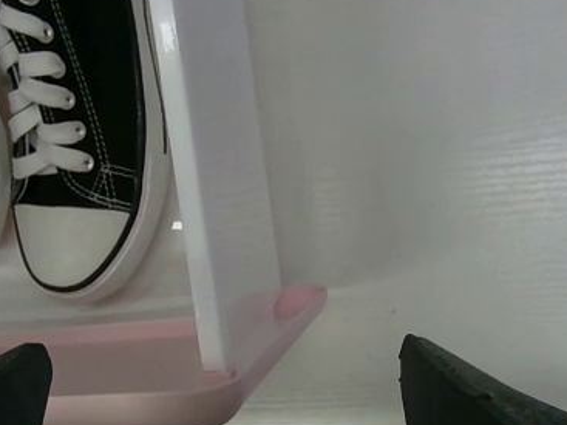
Looking at this photo, what's the depth of the surface at (519, 16)? Roughly is fine.
~15 inches
Report the depth value at the surface at (141, 295). Roughly is fine.
~14 inches
Estimate the distance between the camera and the surface at (329, 226). Roughly is fine.
~16 inches
